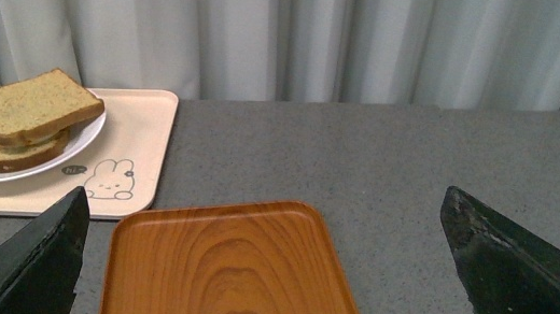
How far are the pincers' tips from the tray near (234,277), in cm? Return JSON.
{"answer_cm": 33}
